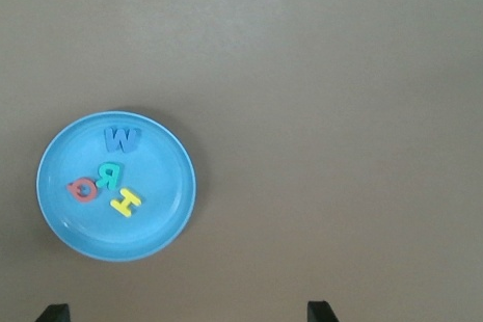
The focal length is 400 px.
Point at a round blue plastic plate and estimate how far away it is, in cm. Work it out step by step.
Location: (151, 160)
Edges: (38, 177), (195, 195)
Size in the image = sqrt((195 - 38)^2 + (195 - 177)^2) = 158 px
True size ≈ 19.6 cm
Depth = focal length * true size / size in the image = 400 * 19.6 / 158 = 49.6 cm
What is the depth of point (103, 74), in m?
0.498
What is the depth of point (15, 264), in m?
0.539
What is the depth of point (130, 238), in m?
0.540
